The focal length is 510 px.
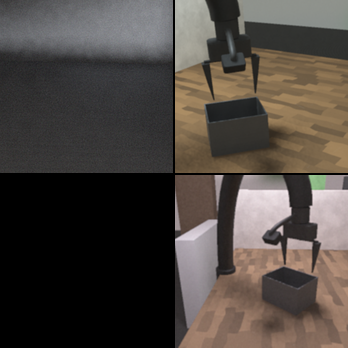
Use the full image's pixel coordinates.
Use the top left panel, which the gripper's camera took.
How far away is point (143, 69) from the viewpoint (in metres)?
0.26

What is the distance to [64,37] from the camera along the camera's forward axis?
25.0 cm

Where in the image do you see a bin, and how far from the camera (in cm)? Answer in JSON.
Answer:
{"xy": [54, 53], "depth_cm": 25.6}

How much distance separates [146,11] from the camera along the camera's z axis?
9.59 inches

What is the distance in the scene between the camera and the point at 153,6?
242mm
